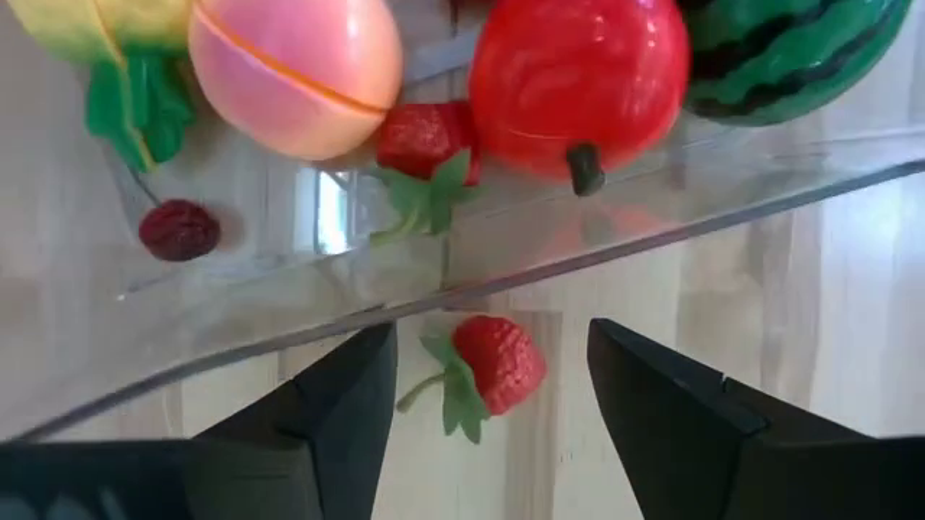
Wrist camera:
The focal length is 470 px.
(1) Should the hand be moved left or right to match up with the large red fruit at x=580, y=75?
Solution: right
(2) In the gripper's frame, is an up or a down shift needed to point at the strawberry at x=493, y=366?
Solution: down
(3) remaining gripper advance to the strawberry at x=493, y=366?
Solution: 26 mm
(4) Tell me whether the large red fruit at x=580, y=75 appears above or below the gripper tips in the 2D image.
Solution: above
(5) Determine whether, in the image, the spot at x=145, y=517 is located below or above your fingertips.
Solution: below
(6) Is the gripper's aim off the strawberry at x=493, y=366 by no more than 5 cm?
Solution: yep
